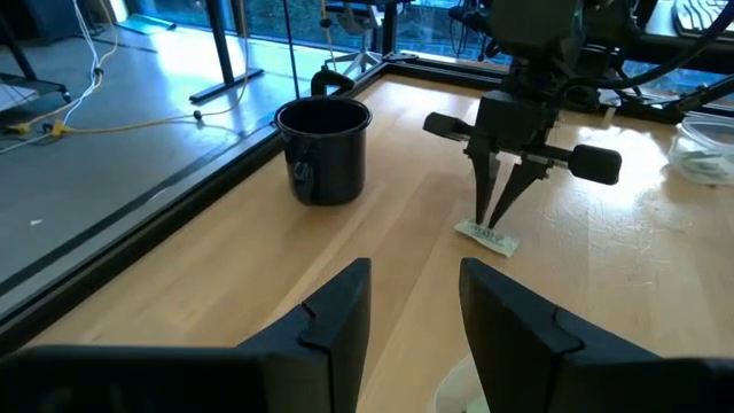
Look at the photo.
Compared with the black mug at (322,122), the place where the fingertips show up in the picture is lower.
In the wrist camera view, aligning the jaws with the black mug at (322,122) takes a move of 2.6 in to the left and 0.1 in up.
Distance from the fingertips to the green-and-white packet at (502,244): 11.4 in.
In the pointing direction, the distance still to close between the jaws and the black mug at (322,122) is 13.7 in.
